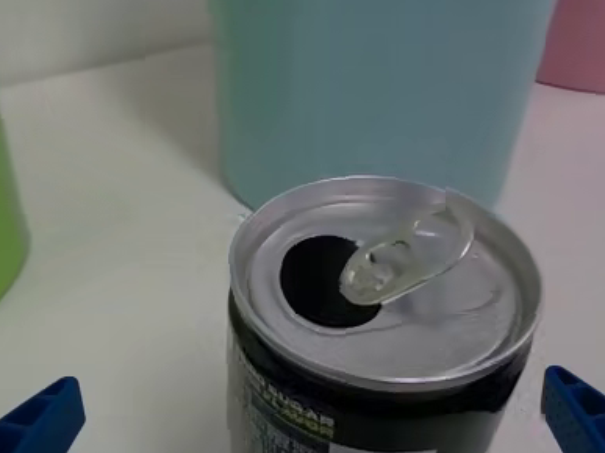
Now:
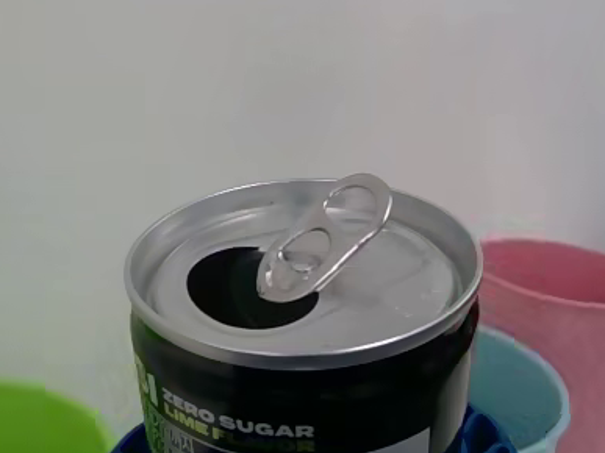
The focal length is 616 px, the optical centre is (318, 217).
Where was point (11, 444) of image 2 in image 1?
out of view
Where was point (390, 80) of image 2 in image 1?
out of view
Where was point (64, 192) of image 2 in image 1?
out of view
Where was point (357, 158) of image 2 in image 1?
out of view
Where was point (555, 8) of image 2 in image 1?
out of view
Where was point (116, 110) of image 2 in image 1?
out of view
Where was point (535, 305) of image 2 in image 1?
out of view
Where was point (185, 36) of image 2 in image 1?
out of view
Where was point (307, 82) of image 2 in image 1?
out of view
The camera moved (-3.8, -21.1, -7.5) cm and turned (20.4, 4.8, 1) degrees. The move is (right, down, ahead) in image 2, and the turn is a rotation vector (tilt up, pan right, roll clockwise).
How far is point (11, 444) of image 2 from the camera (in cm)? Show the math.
In image 1: out of view, so can't triangulate
Depth by eye ~ 29.9 cm
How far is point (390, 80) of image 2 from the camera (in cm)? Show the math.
In image 1: out of view, so can't triangulate
Depth by eye ~ 56.7 cm
